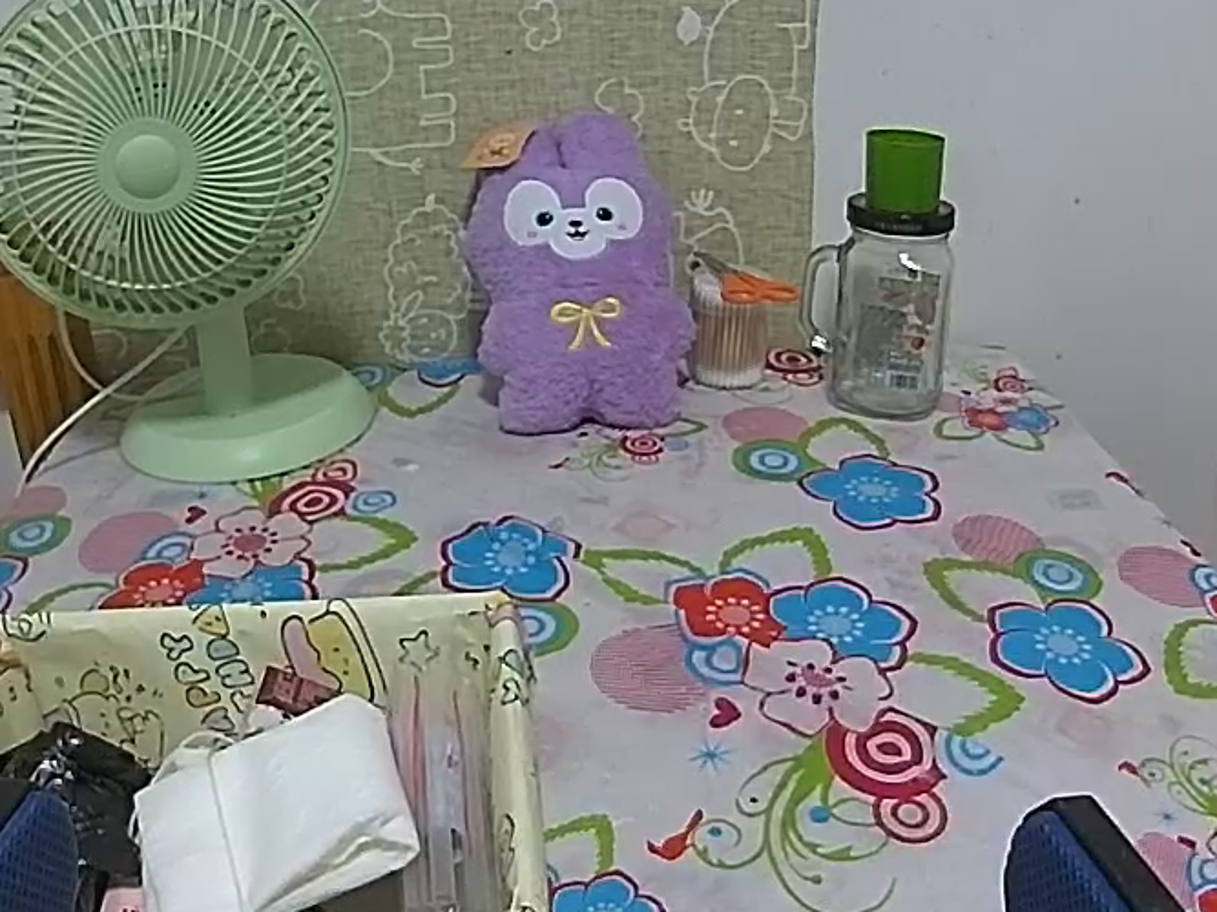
Q: In the image, which direction should the purple plush toy be nudged to increase its distance from the green desk fan, right or left?
A: right
Q: Which direction, left or right from the camera's perspective, does the green lid travel if someone pushes it directly toward the purple plush toy?
A: left
Q: After a 180-degree roll of the camera about its lens axis, is the green desk fan pictured to the right or left of the green lid?
A: right
